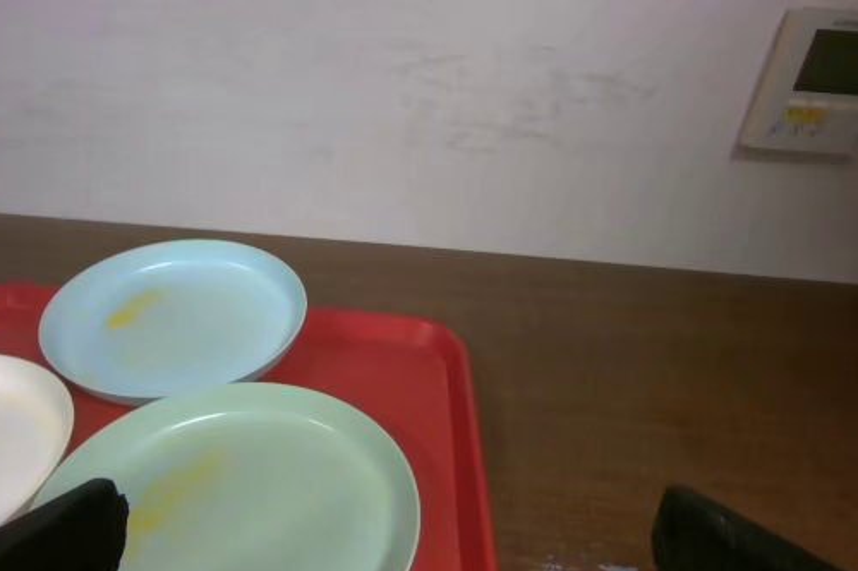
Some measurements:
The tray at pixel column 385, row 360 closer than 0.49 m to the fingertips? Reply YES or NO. YES
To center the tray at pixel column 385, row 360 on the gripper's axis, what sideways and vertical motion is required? left by 0.003 m / down by 0.144 m
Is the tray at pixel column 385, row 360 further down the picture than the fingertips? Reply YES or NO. NO
